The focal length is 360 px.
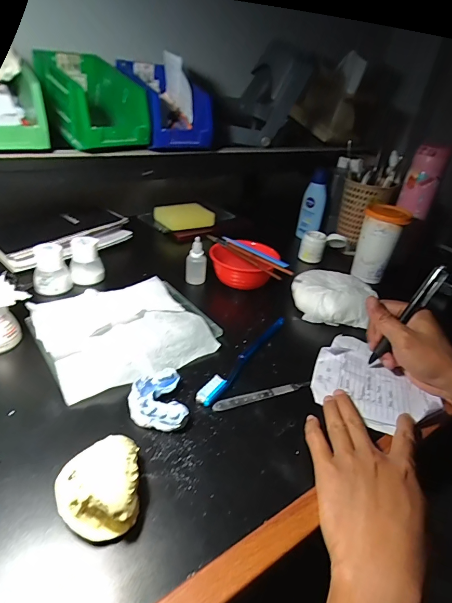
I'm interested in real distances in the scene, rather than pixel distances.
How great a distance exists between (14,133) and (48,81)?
0.13m

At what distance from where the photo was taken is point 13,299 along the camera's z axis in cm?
38.4

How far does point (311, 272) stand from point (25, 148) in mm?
430

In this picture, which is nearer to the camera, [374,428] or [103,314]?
[374,428]

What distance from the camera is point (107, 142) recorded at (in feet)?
1.61

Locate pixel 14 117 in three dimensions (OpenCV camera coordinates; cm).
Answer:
(-27.6, -24.1, 46.8)

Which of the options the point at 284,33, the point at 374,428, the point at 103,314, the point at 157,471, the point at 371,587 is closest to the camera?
the point at 371,587

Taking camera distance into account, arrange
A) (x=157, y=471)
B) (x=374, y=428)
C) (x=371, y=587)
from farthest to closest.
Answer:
1. (x=374, y=428)
2. (x=157, y=471)
3. (x=371, y=587)

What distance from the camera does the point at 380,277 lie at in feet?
2.06

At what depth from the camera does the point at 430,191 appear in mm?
611

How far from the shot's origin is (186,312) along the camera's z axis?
1.571 ft

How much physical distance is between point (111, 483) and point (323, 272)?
0.44 m

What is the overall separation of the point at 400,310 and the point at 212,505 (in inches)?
11.79

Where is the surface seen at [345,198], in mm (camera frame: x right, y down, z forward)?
(230, -197, 686)

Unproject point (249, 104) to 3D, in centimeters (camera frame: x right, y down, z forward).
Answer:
(4.9, -41.6, 75.7)

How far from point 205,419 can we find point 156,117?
16.50 inches

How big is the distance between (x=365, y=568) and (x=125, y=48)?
1216 mm

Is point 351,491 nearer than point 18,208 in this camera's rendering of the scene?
Yes

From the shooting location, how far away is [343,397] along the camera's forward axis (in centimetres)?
38.7

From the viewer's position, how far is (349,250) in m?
0.72

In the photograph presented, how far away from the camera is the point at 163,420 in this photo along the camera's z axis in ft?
1.10

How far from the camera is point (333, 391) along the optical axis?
1.304ft

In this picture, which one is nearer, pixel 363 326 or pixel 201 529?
pixel 201 529
